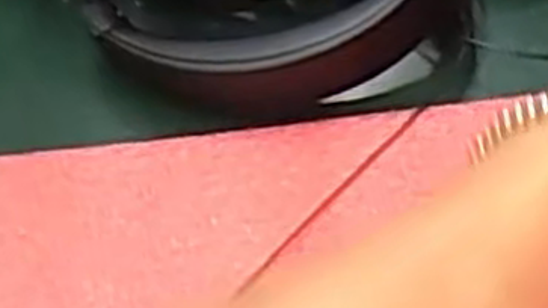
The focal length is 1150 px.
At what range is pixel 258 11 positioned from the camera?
418mm

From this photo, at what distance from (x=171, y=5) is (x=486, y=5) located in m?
0.12

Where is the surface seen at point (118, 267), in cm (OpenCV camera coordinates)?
(-4.7, 3.5, 36.1)

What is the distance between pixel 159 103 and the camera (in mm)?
405

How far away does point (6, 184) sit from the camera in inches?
15.02

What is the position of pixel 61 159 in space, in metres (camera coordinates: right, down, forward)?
(-0.069, 0.002, 0.386)

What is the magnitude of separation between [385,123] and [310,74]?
0.03 meters

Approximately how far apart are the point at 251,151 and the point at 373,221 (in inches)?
1.87

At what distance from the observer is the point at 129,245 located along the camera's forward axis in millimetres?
365

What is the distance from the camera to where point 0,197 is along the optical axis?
0.38 meters

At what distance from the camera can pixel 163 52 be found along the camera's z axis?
1.254 feet

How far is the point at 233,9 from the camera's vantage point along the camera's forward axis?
0.42 m

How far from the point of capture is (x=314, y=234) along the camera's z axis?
1.177 ft

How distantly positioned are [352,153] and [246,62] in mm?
45

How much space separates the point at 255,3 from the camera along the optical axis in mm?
415

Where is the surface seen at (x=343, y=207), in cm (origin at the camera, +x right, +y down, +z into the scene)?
(2.2, 1.7, 36.4)

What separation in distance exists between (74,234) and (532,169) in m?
0.17

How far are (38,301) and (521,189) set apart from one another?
17.7 centimetres
